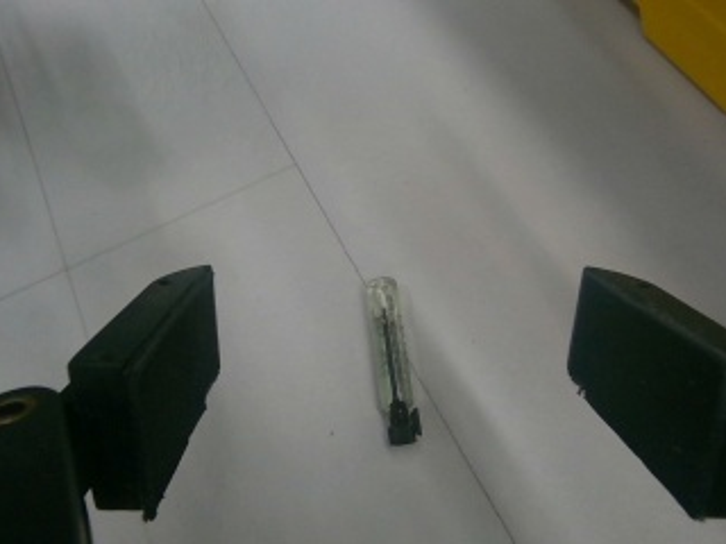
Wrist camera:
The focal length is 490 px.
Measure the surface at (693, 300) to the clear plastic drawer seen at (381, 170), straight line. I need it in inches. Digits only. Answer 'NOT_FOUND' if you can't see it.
NOT_FOUND

